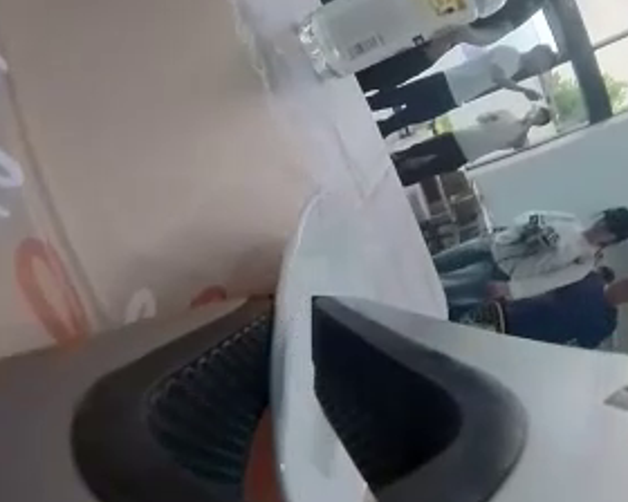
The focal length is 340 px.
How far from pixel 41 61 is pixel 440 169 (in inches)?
130.45

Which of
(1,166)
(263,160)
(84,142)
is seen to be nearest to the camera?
(1,166)

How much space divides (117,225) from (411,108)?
2.830 metres

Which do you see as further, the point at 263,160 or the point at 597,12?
the point at 597,12

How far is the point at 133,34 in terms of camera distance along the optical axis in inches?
3.98

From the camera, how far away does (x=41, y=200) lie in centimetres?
7.5

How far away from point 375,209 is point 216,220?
0.190m

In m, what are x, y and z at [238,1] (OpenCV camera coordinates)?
(-0.047, -0.151, 0.166)

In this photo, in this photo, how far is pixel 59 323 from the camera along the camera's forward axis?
0.254 feet

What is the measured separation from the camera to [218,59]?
14.4 centimetres

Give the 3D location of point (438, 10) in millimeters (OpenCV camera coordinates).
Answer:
(91, -160, 186)

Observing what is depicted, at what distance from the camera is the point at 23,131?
0.070 meters

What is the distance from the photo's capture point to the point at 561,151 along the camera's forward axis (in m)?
3.443

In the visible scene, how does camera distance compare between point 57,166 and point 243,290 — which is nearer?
point 57,166

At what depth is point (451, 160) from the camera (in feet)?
9.739

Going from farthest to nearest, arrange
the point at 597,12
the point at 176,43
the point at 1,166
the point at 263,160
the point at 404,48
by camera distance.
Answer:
the point at 597,12, the point at 404,48, the point at 263,160, the point at 176,43, the point at 1,166

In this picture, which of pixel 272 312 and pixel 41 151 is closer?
pixel 41 151

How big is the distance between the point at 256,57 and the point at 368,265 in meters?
0.164

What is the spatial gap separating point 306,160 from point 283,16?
0.124 m

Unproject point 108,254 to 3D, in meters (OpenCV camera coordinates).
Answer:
(-0.059, 0.004, 0.092)

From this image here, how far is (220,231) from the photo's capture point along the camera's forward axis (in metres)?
0.133

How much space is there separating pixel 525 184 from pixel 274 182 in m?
4.440

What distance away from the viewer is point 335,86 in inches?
10.83
